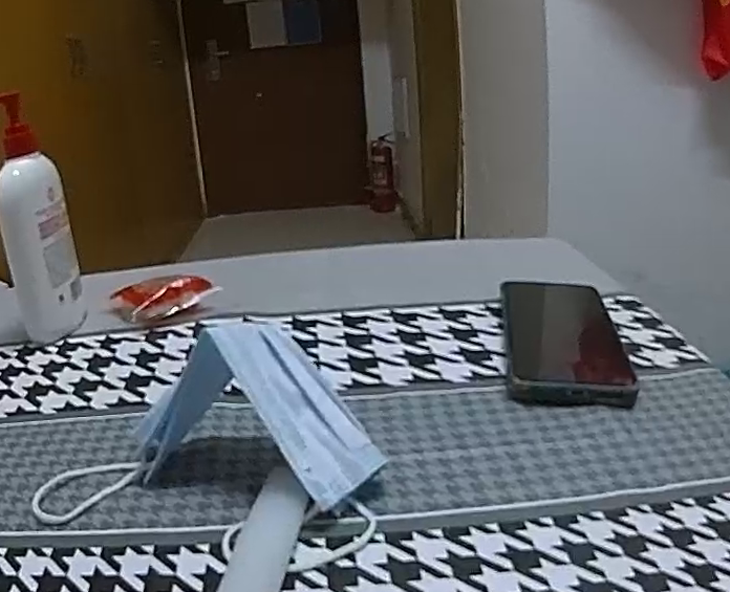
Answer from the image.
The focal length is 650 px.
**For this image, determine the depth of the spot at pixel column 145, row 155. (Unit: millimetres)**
2759 millimeters

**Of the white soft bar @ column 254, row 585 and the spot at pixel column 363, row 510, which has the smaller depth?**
The white soft bar @ column 254, row 585

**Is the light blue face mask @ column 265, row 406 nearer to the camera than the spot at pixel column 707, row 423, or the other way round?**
The light blue face mask @ column 265, row 406

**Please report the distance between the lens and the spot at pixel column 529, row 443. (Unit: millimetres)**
311 millimeters

